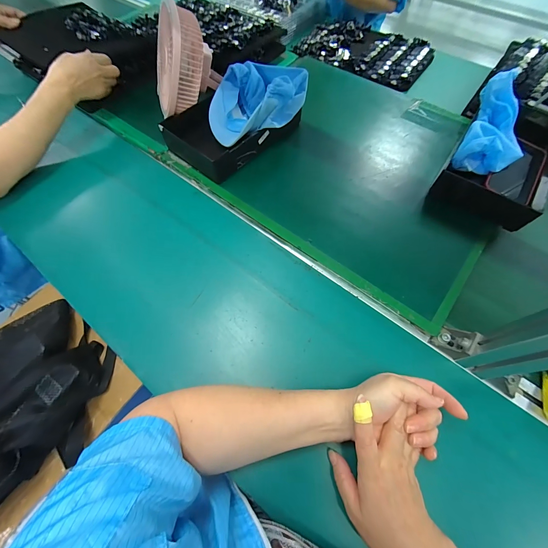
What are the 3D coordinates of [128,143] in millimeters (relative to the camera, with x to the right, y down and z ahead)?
(-323, -289, 597)

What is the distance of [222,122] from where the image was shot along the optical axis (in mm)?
554

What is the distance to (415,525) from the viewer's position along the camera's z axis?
26.9 centimetres

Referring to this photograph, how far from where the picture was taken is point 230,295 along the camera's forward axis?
44.7 centimetres

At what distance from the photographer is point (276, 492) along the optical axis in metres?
0.33

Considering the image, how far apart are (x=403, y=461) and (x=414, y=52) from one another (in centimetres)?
90.4

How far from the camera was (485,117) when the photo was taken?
512 millimetres

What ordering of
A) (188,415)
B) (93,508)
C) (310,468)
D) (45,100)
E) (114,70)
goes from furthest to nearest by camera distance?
(114,70) → (45,100) → (310,468) → (188,415) → (93,508)

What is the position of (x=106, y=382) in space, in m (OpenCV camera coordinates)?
(-0.315, 0.205, 0.508)

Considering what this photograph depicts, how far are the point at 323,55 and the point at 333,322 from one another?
709 mm

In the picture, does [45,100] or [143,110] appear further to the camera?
[143,110]

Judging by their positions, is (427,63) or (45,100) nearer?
(45,100)

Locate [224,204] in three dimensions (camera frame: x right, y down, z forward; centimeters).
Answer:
(-9.4, -13.3, 51.3)

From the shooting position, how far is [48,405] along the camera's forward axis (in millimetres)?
450

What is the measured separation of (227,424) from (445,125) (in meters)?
0.71

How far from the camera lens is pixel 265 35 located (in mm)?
678

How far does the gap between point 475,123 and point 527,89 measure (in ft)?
0.65

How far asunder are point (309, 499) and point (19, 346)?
0.56 meters

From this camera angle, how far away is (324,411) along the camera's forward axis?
312 millimetres

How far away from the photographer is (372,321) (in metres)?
0.42

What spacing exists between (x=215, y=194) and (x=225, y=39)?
41.0 centimetres

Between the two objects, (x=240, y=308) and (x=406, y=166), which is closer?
(x=240, y=308)

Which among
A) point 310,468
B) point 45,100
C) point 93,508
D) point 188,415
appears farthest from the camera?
point 45,100
